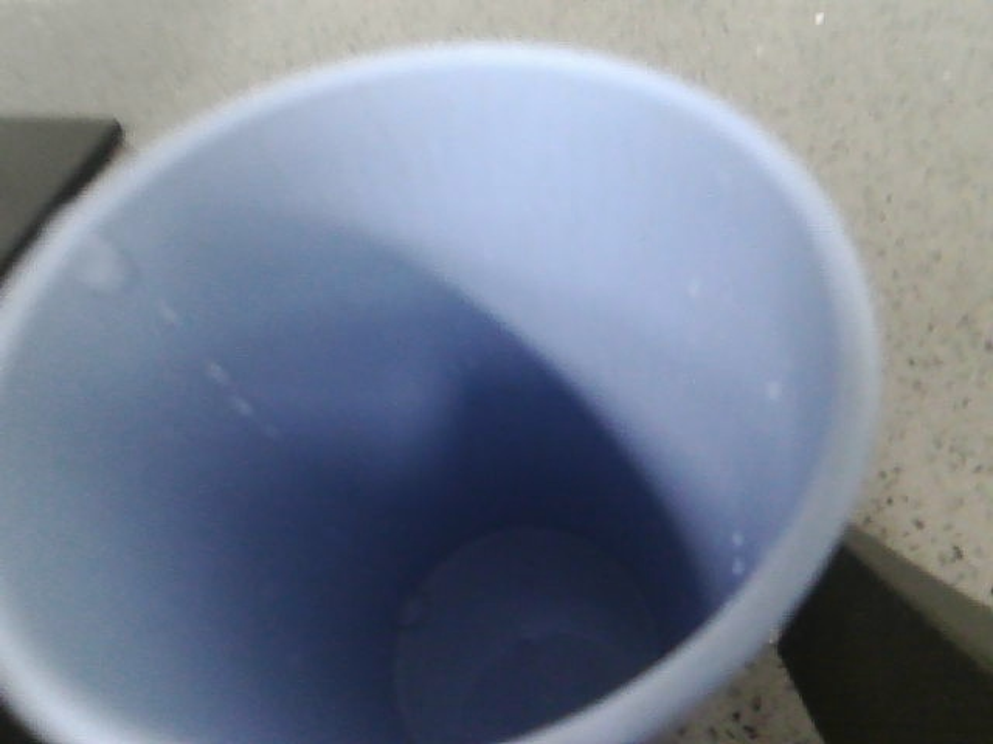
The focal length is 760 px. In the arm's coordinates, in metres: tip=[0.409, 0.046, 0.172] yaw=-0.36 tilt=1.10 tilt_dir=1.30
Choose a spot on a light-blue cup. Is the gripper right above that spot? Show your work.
Light-blue cup: at (439, 388)
Going straight down, the gripper lands at: (546, 666)
Error right in the picture ≈ -0.009 m
Error up in the picture ≈ 0.027 m
Picture right, in the arm's axes = (cos(yaw), sin(yaw)) = (cos(-0.36), sin(-0.36)) = (0.936, -0.352)
Picture up, in the arm's axes = (-sin(yaw), cos(yaw)) = (0.352, 0.936)
Move = error right × picture right + error up × picture up = -0.009 × (0.936, -0.352) + 0.027 × (0.352, 0.936) = (0.001, 0.028) m
New position = tip + move = (0.409, 0.046) + (0.001, 0.028) = (0.410, 0.074) m
Length of the move = √(0.001² + 0.028²) = 0.028 m
Lined up (within 0.02 m)? 0.028 ≥ 0.02, so no
